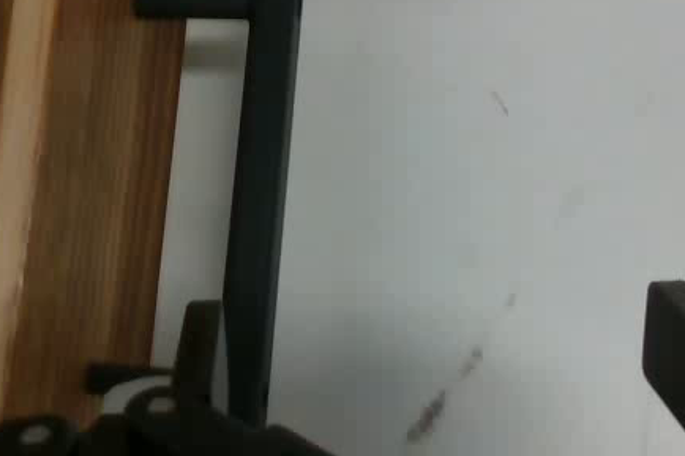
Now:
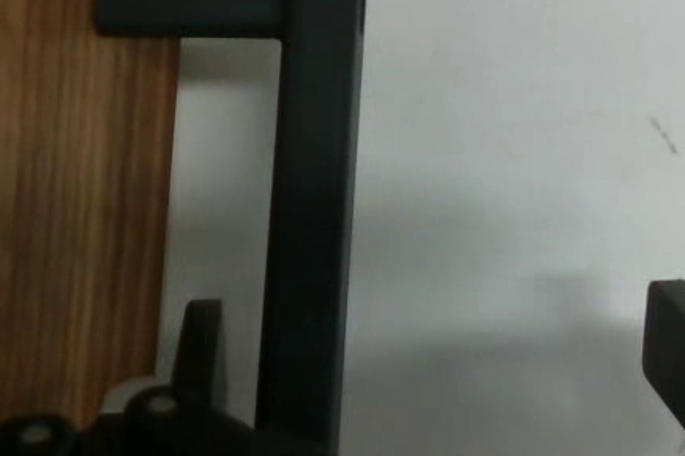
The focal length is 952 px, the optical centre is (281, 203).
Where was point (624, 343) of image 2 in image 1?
[470, 240]
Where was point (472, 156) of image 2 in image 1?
[376, 121]
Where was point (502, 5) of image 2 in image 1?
[399, 24]
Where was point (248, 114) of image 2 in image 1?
[227, 92]
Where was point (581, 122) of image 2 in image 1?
[447, 99]
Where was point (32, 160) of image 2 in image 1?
[96, 81]
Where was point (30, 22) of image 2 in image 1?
[99, 0]
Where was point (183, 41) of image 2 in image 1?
[185, 44]
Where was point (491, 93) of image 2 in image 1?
[390, 80]
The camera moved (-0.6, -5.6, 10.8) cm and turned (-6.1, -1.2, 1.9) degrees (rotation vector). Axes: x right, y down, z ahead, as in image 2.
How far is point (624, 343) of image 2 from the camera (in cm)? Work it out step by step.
Same point in image 1: (470, 240)
Lens distortion: small
Without the rotation = (470, 240) rotated by (6.1, 1.2, -1.9) degrees = (491, 132)
Shift in y = 132 - 343 = -211 px
Pixels from centre = 132 - 203 = -71 px
Depth = (focal length * move down - pixels from centre * move ahead) / shift = (952 * (-5.6) - (-71) * 10.8) / (-211) = (-5331.2 - (-766.8)) / (-211) = -4564.4 / (-211) = 21.6 cm
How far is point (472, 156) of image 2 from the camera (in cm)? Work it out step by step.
Same point in image 1: (376, 121)
Lens distortion: small
Without the rotation = (376, 121) rotated by (6.1, 1.2, -1.9) degrees = (393, 14)
Shift in y = 14 - 156 = -142 px
Pixels from centre = 14 - 203 = -189 px
Depth = (focal length * move down - pixels from centre * move ahead) / shift = (952 * (-5.6) - (-189) * 10.8) / (-142) = (-5331.2 - (-2041.2)) / (-142) = -3290 / (-142) = 23.2 cm
